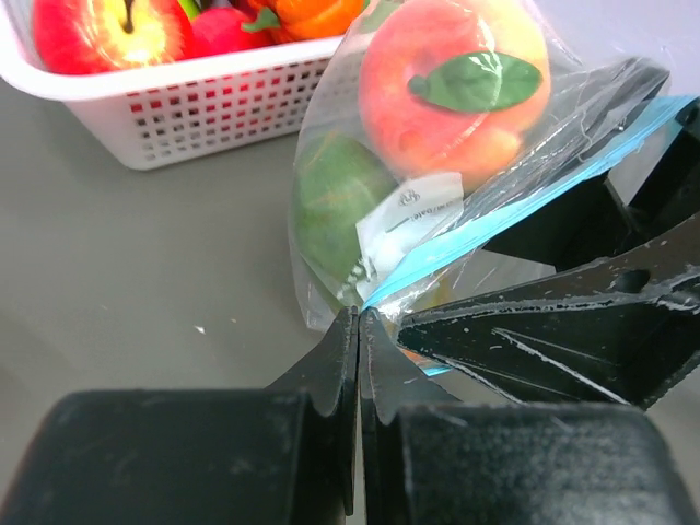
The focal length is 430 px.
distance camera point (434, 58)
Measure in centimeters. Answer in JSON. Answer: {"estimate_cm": 15.2}
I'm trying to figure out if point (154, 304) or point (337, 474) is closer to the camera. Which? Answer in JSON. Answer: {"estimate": "point (337, 474)"}
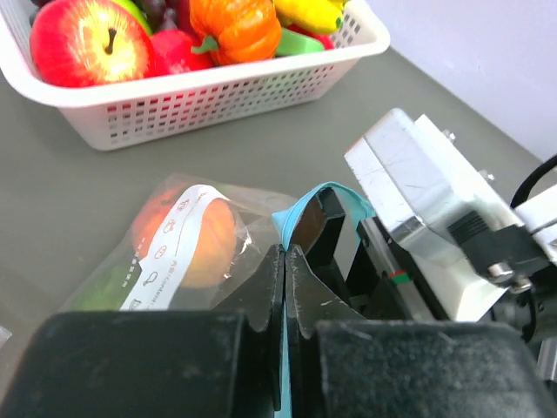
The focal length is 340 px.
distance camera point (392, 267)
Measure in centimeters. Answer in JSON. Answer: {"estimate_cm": 14.9}
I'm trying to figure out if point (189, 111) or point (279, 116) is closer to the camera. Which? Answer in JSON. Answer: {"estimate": "point (189, 111)"}
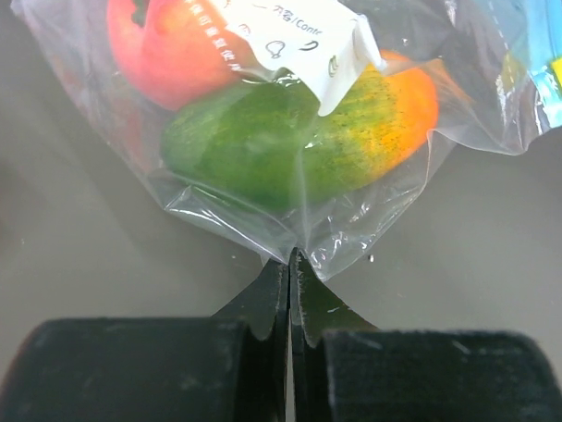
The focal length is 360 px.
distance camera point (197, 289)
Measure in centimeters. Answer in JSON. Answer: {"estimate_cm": 17.0}
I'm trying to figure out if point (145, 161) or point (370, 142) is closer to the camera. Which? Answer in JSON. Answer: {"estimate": "point (370, 142)"}
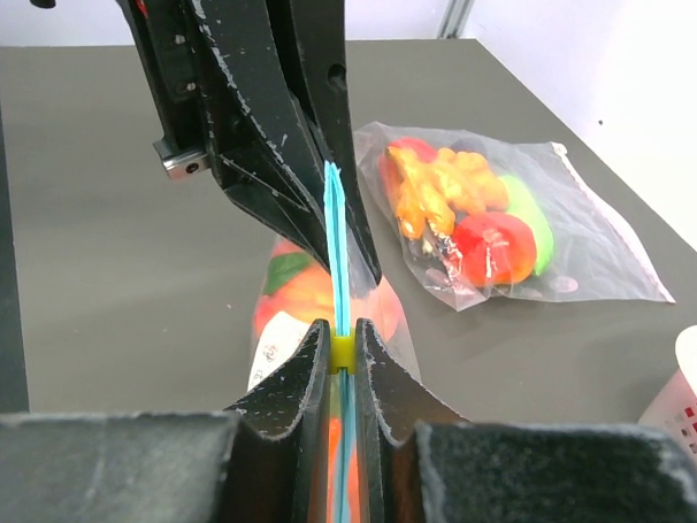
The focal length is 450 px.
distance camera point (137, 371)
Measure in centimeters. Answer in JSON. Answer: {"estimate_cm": 32.2}
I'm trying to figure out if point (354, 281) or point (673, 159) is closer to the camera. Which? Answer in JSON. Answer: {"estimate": "point (354, 281)"}
